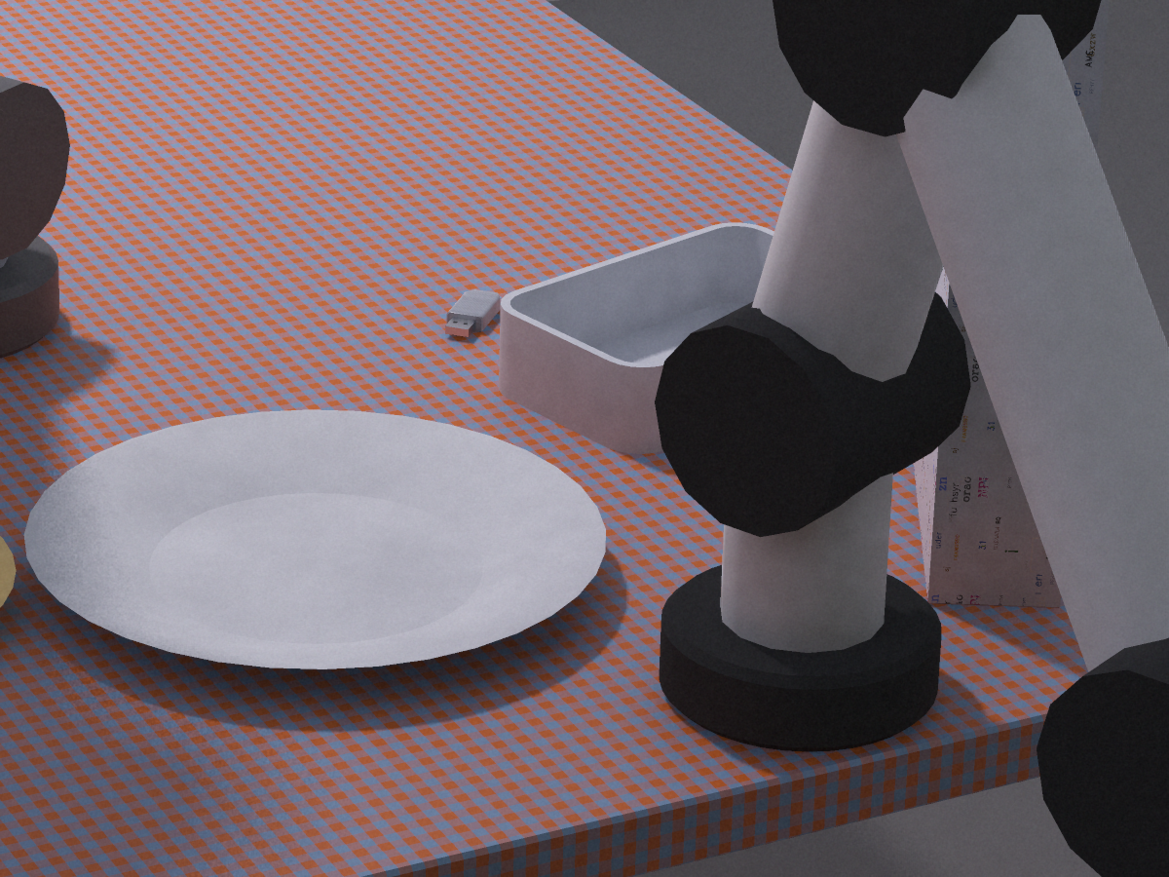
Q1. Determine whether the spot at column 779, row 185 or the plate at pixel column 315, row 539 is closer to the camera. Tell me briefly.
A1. the plate at pixel column 315, row 539

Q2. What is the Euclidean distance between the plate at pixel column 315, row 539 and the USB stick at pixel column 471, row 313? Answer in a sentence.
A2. It's about 0.25 m.

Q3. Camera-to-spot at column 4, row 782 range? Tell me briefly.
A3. Depth: 1.82 m.

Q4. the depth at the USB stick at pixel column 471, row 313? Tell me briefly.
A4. Approximately 2.23 m.

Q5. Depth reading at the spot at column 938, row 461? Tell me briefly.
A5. Maybe 1.95 m.

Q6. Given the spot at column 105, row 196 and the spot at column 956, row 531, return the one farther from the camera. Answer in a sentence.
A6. My answer is the spot at column 105, row 196.

